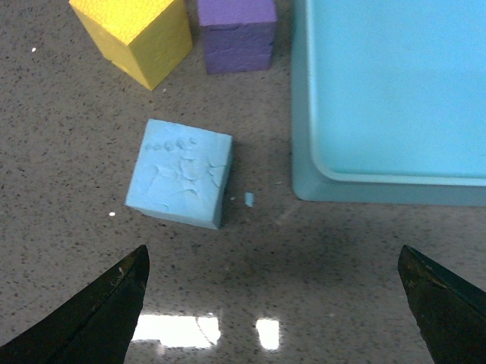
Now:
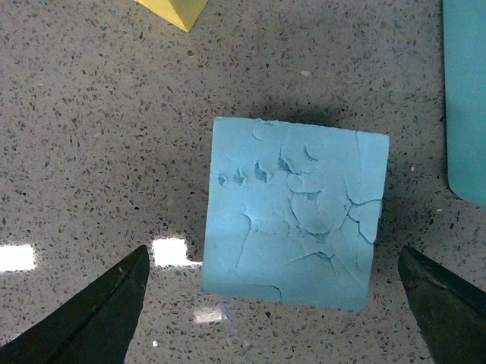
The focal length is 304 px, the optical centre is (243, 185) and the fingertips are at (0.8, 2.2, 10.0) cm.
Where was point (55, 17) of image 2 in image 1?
[75, 73]
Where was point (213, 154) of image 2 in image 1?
[145, 135]
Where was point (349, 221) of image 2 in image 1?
[208, 174]
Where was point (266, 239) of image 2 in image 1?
[164, 179]
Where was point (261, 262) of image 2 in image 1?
[160, 191]
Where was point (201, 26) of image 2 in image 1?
[159, 89]
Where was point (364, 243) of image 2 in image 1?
[214, 186]
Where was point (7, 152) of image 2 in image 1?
[20, 143]
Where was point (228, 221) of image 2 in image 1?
[146, 168]
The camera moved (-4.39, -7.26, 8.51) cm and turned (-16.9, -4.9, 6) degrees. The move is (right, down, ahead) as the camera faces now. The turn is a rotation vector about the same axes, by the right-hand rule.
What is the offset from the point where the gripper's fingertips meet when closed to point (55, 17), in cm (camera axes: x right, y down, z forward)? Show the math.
Same point in image 1: (75, 73)
Lens distortion: small
Corrected for the turn = (75, 73) rotated by (16.9, 4.9, -6) degrees = (67, -15)
Disparity in y = -15 - 17 = -32 px
Pixels from centre = -15 - 185 = -200 px
Depth = (focal length · move down - pixels from centre · move ahead) / disparity = (304 · (-7.26) - (-200) · 8.51) / (-32) = (-2207.04 - (-1702)) / (-32) = -505.04 / (-32) = 15.8 cm
Right of the camera ≈ -9.9 cm
Down from the camera ≈ -8.9 cm
From the fingertips = (right, down, depth) - fingertips = (-9.9, -8.9, 15.8) - (0.8, 2.2, 10.0) = (-10.7, -11.1, 5.8) cm
If I closed now, would that point be between the fingertips? no
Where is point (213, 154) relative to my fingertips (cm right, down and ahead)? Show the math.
Same point in image 1: (145, 135)
Lens distortion: small
Corrected for the turn = (145, 135) rotated by (16.9, 4.9, -6) degrees = (156, 48)
Disparity in y = 48 - 154 = -106 px
Pixels from centre = 48 - 185 = -137 px
Depth = (focal length · move down - pixels from centre · move ahead) / disparity = (304 · (-7.26) - (-137) · 8.51) / (-106) = (-2207.04 - (-1165.87)) / (-106) = -1041.17 / (-106) = 9.8 cm
Right of the camera = (x - centre x) · depth / focal length = (213 - 243) · 9.8 / 304 = -1.0 cm
Down from the camera = (y - centre y) · depth / focal length = (154 - 185) · 9.8 / 304 = -1.0 cm
From the fingertips = (right, down, depth) - fingertips = (-1.0, -1.0, 9.8) - (0.8, 2.2, 10.0) = (-1.8, -3.2, -0.2) cm
If I closed now, would that point be between the fingertips? no
